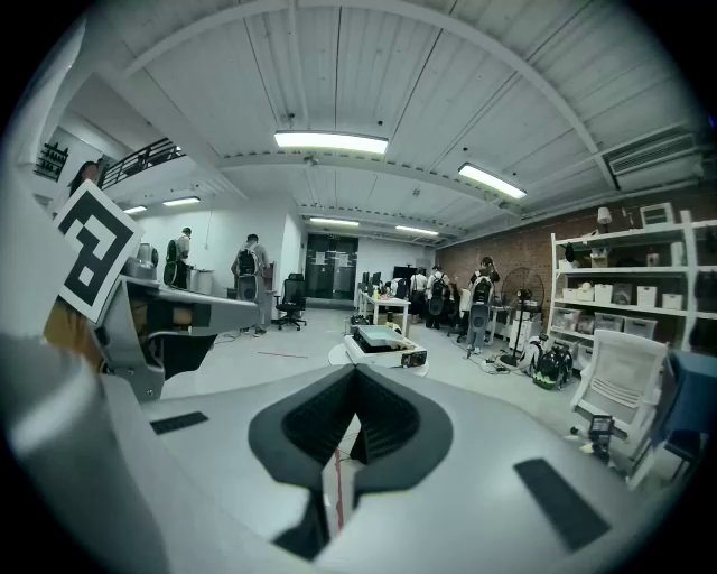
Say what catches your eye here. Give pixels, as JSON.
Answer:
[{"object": "stove", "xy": [388, 350]}]

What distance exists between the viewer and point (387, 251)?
188.26 inches

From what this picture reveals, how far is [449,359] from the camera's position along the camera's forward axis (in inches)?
83.49

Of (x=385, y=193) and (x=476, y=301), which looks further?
(x=385, y=193)

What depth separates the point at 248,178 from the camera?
2483mm

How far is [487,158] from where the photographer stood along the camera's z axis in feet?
5.266

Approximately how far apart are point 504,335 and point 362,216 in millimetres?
4138

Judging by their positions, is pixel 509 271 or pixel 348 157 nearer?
pixel 348 157

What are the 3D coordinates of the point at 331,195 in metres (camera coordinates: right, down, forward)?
(-0.612, -1.839, 3.261)

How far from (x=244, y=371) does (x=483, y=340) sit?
10.674 ft

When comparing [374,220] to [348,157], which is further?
[374,220]

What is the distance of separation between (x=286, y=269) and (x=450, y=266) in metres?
4.464

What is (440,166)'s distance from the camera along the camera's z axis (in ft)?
6.657

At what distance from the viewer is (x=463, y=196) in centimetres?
267.1

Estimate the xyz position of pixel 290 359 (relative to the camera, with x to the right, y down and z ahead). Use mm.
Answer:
(-824, 893, 1819)

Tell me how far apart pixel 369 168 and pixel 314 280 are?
3222mm

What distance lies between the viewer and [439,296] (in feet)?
11.154

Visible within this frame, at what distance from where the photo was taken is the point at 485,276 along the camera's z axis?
2220mm
